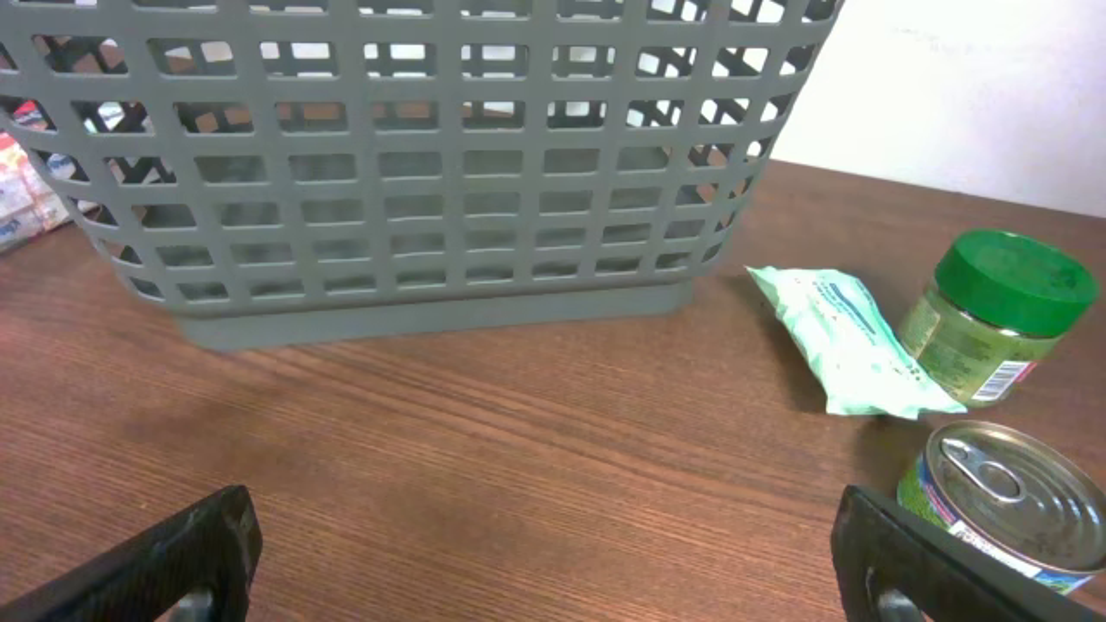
Estimate how far from the lens the teal packet near [877, 382] is. (in centimeters) Answer: 30.0
The green jar near [1011, 291]: how wide in centimeters? Answer: 9.1
Tell me how far it is between the tin can near [992, 484] and the basket near [367, 166]. (in centimeters) Answer: 31.2
